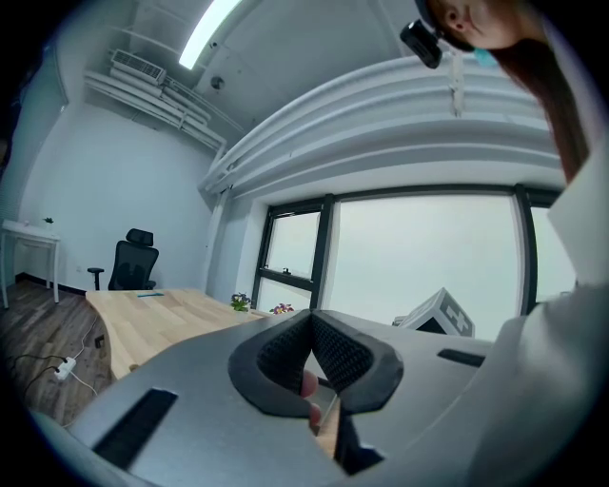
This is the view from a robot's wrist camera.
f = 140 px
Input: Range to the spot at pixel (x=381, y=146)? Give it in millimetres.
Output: 870
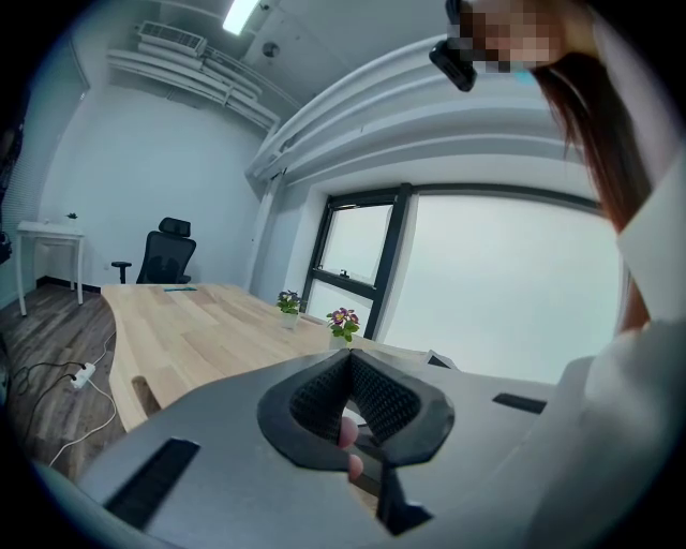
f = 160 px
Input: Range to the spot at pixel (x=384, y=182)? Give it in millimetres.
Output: 1197
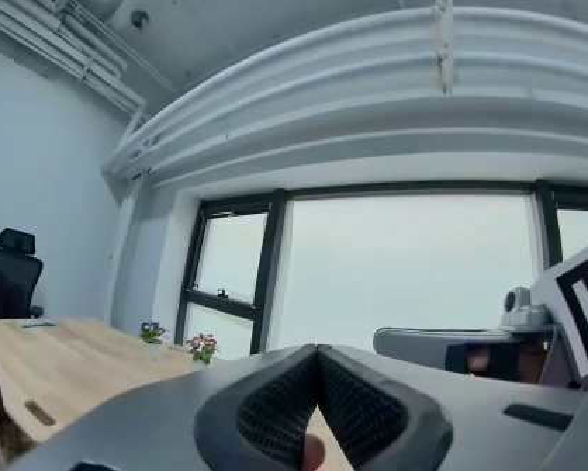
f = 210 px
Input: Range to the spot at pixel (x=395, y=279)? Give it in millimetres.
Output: 1116
